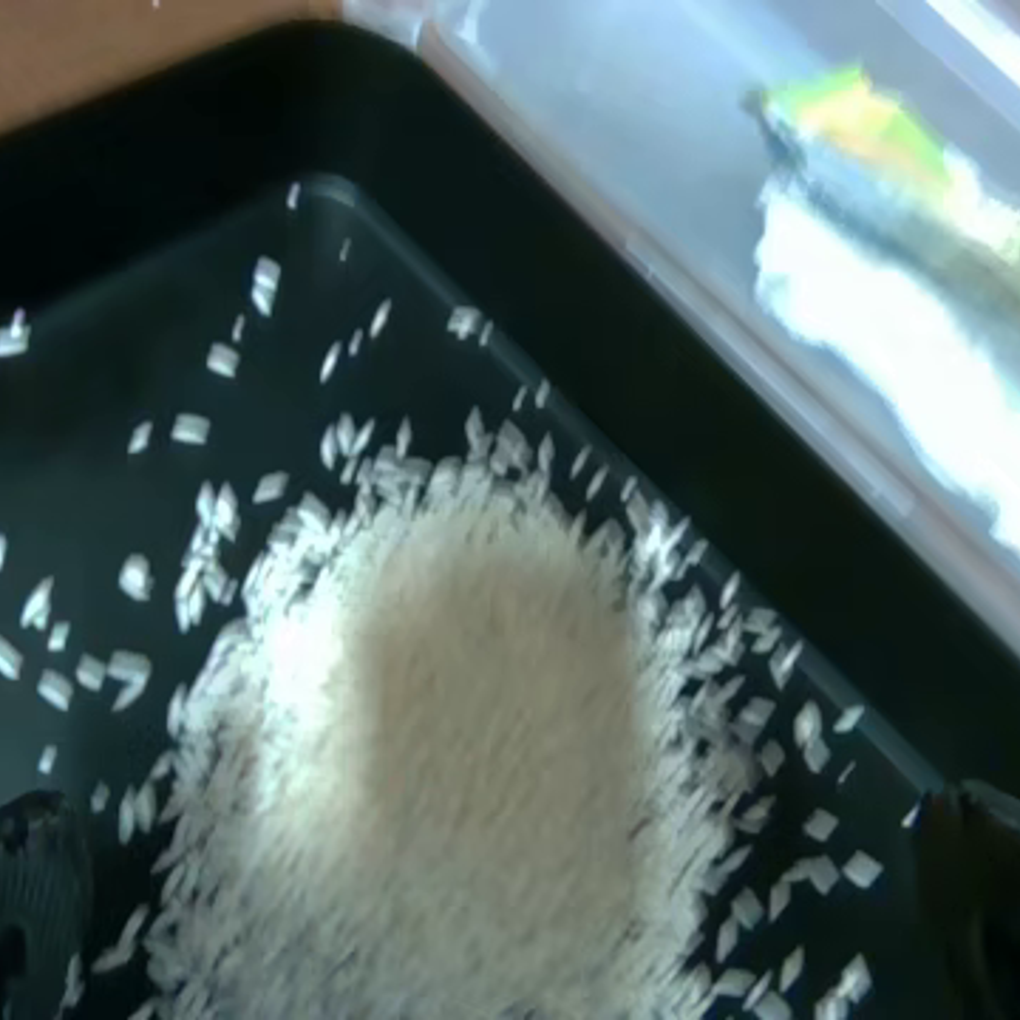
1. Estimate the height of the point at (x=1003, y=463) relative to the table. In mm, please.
It's 24 mm up.
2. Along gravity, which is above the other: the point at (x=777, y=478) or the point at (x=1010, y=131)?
The point at (x=777, y=478) is higher.
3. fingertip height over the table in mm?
The tips are 85 mm up.
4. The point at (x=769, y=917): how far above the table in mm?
Its height is 0 mm.
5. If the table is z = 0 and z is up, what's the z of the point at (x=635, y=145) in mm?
It's 17 mm up.
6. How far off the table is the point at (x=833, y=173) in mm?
Its height is 38 mm.
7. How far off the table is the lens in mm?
It's 180 mm up.
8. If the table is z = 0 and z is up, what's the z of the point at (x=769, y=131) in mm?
Its height is 31 mm.
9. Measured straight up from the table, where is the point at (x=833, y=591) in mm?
Its height is 19 mm.
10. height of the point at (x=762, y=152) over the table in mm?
It's 28 mm up.
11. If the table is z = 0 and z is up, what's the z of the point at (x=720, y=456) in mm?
It's 22 mm up.
